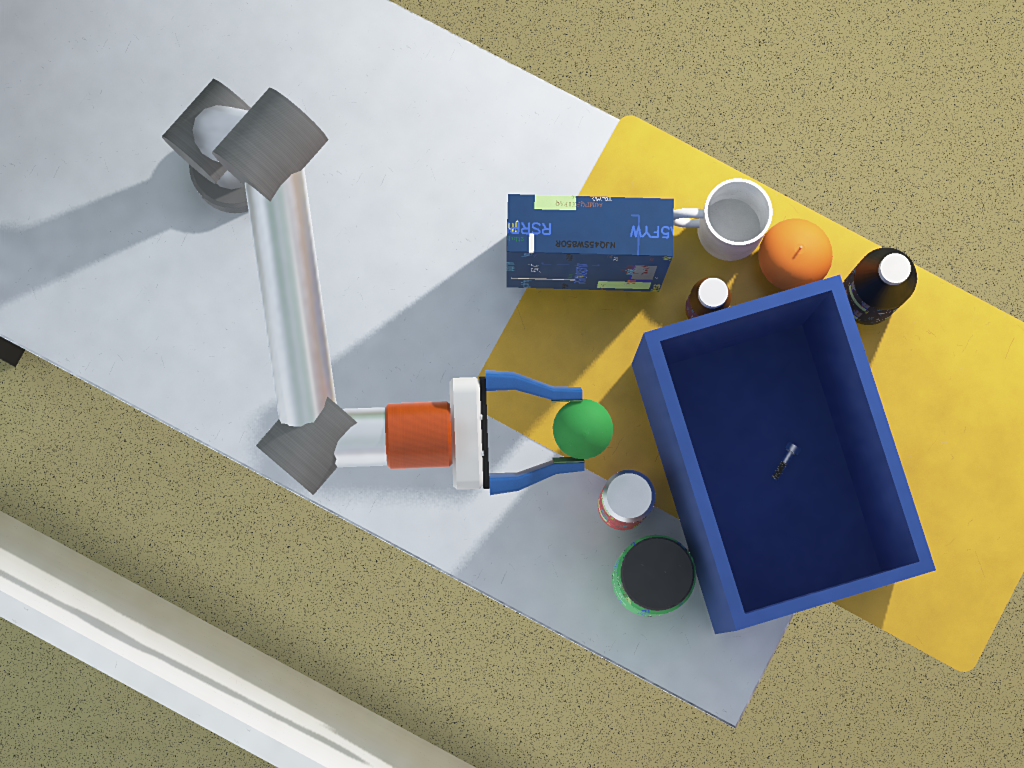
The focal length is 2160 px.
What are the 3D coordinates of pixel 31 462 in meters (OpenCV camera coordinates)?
(-0.710, 0.116, 3.198)

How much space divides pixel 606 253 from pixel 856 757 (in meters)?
1.28

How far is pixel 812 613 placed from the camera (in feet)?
10.40

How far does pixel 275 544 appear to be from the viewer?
3.18m

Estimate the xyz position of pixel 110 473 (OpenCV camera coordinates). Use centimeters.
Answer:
(-59.3, 13.2, 319.6)

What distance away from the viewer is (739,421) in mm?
2305

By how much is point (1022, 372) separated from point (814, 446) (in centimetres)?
23.8

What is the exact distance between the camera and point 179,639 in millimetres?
2495

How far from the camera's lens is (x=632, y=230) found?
6.989 ft

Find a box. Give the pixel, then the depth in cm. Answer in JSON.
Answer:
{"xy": [588, 242], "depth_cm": 212.9}

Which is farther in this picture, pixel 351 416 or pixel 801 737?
pixel 801 737

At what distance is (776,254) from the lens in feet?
7.43

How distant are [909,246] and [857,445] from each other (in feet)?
3.59

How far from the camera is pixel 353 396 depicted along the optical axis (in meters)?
2.31

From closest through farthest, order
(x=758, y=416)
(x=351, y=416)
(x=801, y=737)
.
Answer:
(x=351, y=416), (x=758, y=416), (x=801, y=737)

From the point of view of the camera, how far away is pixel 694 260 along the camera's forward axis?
7.647ft

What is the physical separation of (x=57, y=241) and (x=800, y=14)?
1.39 m

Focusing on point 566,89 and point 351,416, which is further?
point 566,89
